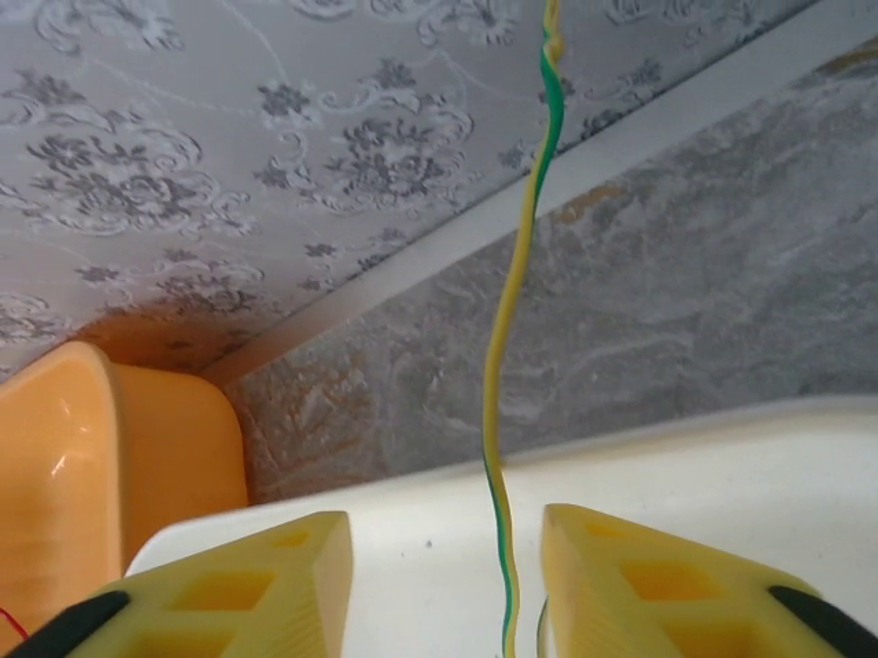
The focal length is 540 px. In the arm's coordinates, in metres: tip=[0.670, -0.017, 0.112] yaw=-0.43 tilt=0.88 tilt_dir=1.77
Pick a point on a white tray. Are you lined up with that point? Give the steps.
White tray: pixel (773, 485)
Going straight down, the gripper lands at: (607, 498)
Error right in the image ≈ 0.043 m
Error up in the image ≈ 0.004 m
Image right, in the arm's axes = (cos(yaw), sin(yaw)) = (cos(-0.43), sin(-0.43)) = (0.909, -0.417)
Image up, in the arm's axes = (-sin(yaw), cos(yaw)) = (0.417, 0.909)
Move = error right × image right + error up × image up = 0.043 × (0.909, -0.417) + 0.004 × (0.417, 0.909) = (0.041, -0.014) m
Target = tip + move = (0.670, -0.017) + (0.041, -0.014) = (0.711, -0.031) m
Distance to move = √(0.041² + (-0.014)²) = 0.043 m
Lined up (within 0.02 m)? 0.043 ≥ 0.02, so no
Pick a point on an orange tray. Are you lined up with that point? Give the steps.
Orange tray: pixel (120, 453)
Going straight down, the gripper lands at: (607, 498)
Error right in the image ≈ -0.157 m
Error up in the image ≈ 0.016 m
Image right, in the arm's axes = (cos(yaw), sin(yaw)) = (cos(-0.43), sin(-0.43)) = (0.909, -0.417)
Image up, in the arm's axes = (-sin(yaw), cos(yaw)) = (0.417, 0.909)
Move = error right × image right + error up × image up = -0.157 × (0.909, -0.417) + 0.016 × (0.417, 0.909) = (-0.136, 0.080) m
Target = tip + move = (0.670, -0.017) + (-0.136, 0.080) = (0.534, 0.063) m
Distance to move = √((-0.136)² + 0.080²) = 0.158 m
Lined up (within 0.02 m)? 0.158 ≥ 0.02, so no
